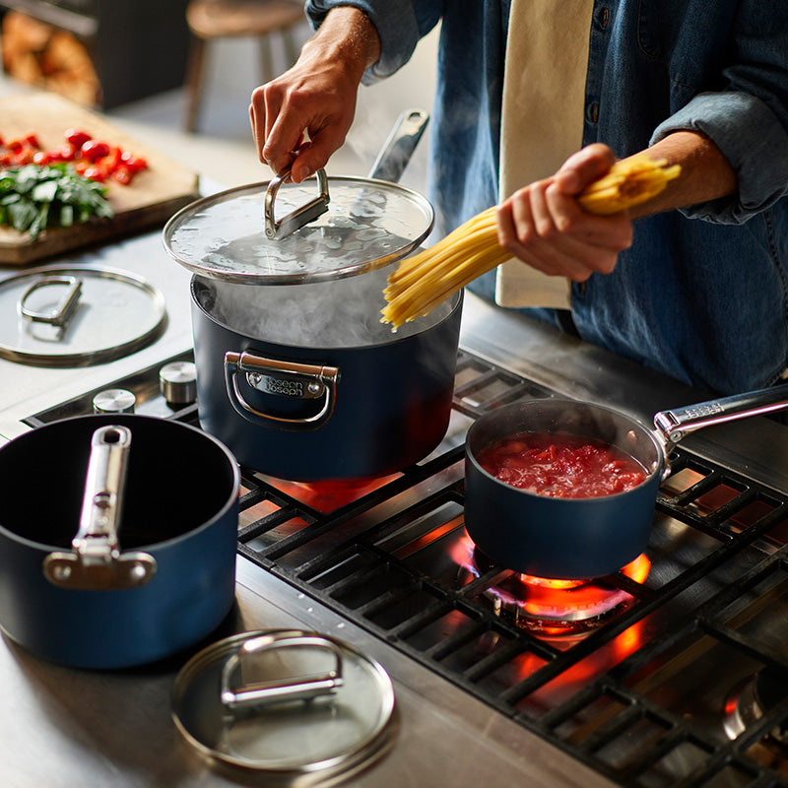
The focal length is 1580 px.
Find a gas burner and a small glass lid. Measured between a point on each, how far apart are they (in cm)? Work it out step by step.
Gas burner: at (551, 595), depth ≈ 125.4 cm
Small glass lid: at (307, 247), depth ≈ 134.0 cm
Offset across the image ≈ 34.7 cm
Depth offset = 134.0 − 125.4 = 8.6 cm
Straight-line distance = √(offset across the image² + depth offset²) = √(34.7² + 8.6²) = 35.7 cm
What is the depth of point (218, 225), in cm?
138.5
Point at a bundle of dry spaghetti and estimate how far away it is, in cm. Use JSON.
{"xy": [485, 248], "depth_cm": 121.0}
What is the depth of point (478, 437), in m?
1.272
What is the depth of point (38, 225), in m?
1.783
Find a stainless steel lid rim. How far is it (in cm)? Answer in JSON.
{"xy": [284, 720], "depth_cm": 111.4}
